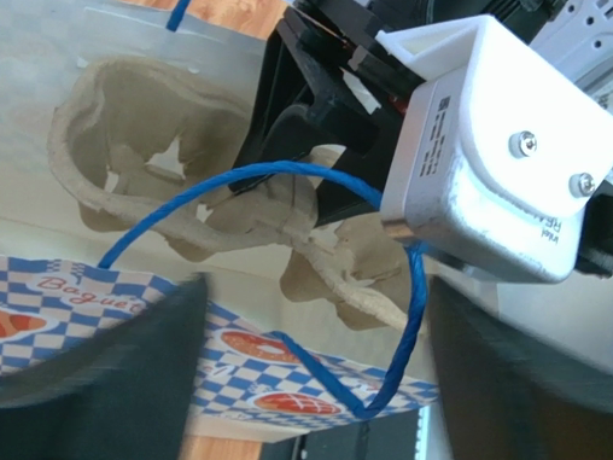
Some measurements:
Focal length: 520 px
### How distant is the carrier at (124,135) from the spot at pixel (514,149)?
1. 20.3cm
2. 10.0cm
1. 20.3cm

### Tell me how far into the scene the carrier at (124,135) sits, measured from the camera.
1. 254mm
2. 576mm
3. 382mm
1. 254mm

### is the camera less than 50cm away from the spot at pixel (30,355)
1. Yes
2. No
1. Yes

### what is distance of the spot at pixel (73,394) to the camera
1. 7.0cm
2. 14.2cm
1. 7.0cm

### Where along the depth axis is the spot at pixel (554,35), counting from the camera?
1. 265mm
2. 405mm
2. 405mm

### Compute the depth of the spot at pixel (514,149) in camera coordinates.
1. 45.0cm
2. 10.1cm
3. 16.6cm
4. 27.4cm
2. 10.1cm

